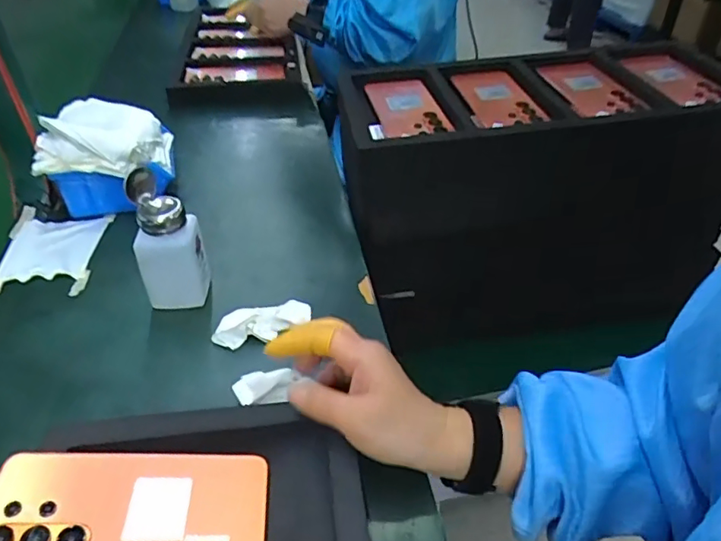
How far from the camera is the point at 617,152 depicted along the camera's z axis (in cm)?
56.4

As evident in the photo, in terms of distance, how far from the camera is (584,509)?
0.359 metres

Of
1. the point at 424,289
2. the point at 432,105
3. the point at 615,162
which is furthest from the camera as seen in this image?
the point at 424,289

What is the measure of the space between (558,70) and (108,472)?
692mm

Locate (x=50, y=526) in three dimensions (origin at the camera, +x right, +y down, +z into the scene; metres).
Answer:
(-0.187, 0.155, 0.326)

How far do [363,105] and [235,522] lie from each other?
18.26 inches

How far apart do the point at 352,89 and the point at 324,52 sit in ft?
1.259

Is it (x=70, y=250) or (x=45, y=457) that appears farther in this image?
(x=70, y=250)

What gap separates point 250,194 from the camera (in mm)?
709

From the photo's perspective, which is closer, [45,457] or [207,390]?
[45,457]

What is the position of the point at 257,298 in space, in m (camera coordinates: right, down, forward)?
(-0.104, 0.029, 0.545)

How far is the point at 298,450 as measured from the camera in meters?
0.376

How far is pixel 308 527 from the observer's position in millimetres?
342

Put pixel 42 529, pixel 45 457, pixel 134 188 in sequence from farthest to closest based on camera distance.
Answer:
pixel 134 188 → pixel 45 457 → pixel 42 529

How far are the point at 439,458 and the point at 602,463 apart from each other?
10.4cm

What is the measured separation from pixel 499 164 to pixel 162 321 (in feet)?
1.232

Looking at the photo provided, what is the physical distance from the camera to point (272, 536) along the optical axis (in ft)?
1.131

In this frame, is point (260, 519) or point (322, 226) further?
point (322, 226)

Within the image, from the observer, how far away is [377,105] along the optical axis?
647mm

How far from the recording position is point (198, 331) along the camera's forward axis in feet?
1.679

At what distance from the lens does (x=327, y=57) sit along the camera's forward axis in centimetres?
100.8

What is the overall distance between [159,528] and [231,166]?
526mm

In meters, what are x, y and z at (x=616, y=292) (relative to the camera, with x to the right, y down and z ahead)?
(0.353, 0.030, 0.743)
